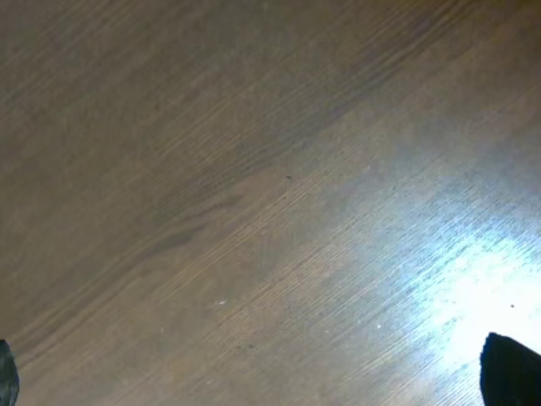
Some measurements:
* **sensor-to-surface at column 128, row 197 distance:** 358 millimeters.
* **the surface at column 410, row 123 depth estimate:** 380 millimeters.
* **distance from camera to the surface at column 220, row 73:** 358 millimeters.
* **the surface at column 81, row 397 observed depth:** 368 millimeters.
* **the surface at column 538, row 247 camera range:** 403 millimeters.
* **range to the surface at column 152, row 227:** 363 millimeters.
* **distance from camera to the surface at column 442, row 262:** 394 millimeters.
